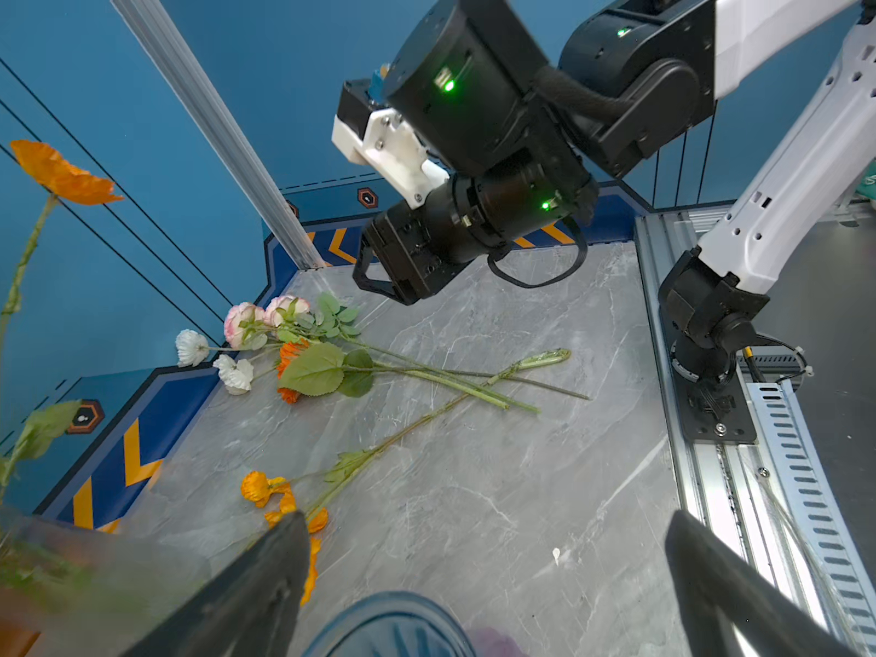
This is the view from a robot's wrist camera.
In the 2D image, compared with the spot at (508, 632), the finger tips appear higher.
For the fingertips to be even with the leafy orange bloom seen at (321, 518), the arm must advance 9 inches.
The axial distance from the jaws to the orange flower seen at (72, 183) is 9 inches.
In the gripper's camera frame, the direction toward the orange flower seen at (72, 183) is up.
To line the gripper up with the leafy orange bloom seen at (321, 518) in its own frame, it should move 8 inches left and 12 inches down.
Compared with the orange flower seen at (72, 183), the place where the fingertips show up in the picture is lower.
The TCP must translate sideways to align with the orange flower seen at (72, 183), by 12 inches left.
